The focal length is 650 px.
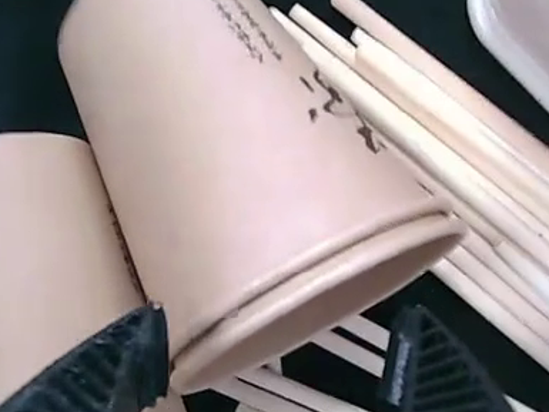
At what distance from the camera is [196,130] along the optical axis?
0.438 feet

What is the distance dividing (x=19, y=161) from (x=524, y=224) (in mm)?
136

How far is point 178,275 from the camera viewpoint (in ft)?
0.424

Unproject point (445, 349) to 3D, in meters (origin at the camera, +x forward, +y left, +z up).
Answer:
(0.119, -0.030, -0.026)

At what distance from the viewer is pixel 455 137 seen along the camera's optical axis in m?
0.189

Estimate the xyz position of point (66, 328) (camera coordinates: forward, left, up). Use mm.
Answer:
(139, 46, -27)

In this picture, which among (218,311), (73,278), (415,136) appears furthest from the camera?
(415,136)

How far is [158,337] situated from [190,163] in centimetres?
3.6

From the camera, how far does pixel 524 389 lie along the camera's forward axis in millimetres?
191

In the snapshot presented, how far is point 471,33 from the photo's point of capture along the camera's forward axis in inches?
7.67

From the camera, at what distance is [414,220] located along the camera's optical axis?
12.4 centimetres

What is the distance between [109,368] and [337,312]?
0.080m

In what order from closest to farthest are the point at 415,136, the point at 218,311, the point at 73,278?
the point at 218,311 < the point at 73,278 < the point at 415,136

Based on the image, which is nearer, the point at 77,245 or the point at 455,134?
the point at 77,245

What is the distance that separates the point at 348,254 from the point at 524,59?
0.099 meters

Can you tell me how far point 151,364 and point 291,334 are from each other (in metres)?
0.058

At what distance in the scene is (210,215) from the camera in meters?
0.127

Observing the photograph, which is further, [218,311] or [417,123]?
[417,123]

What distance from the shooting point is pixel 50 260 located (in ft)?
0.475

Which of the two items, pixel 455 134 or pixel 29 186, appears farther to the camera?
pixel 455 134

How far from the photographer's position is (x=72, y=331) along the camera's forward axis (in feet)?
0.458

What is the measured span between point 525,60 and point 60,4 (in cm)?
13.6

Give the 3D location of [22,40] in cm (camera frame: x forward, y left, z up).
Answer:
(20.0, 7.9, 5.2)
